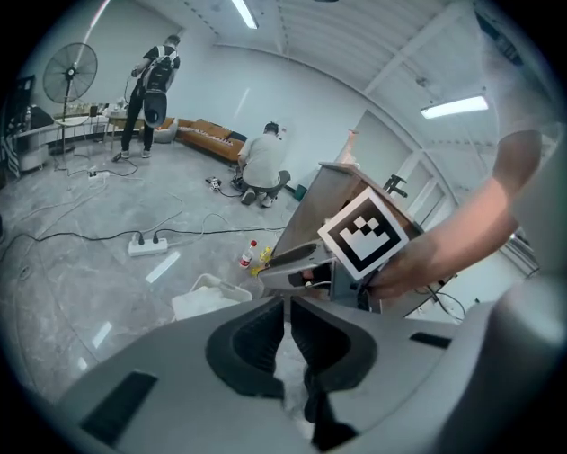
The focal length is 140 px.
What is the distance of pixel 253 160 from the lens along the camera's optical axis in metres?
1.349

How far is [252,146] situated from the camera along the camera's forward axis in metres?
1.348

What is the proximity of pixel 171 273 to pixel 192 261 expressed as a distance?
0.150 m

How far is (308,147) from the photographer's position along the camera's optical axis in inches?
107.82

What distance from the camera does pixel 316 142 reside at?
2.665 m

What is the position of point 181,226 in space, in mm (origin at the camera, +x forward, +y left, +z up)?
(862, 752, 8)

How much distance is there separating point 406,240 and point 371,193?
0.055m

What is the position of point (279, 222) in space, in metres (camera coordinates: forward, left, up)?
(1.656, 0.044, 0.055)

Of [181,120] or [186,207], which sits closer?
[186,207]

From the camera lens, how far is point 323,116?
94.03 inches

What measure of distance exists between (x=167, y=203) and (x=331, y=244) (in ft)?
4.382

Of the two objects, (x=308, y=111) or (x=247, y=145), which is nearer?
(x=247, y=145)

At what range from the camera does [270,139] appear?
4.277 ft

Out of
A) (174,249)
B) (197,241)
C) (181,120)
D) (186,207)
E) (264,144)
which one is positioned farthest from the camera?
(181,120)

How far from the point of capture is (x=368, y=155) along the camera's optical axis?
261.3 centimetres

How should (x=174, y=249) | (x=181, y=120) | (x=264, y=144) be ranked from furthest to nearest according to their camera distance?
(x=181, y=120)
(x=264, y=144)
(x=174, y=249)

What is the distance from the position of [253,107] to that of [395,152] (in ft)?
11.449

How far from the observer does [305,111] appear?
239.3 centimetres

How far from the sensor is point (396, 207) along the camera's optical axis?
275 mm

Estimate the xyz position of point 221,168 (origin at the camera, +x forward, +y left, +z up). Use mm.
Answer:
(2262, 1140, 1076)

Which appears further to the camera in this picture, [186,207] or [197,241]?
[186,207]

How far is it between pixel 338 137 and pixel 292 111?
1.153 metres

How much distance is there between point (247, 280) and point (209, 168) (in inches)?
80.61
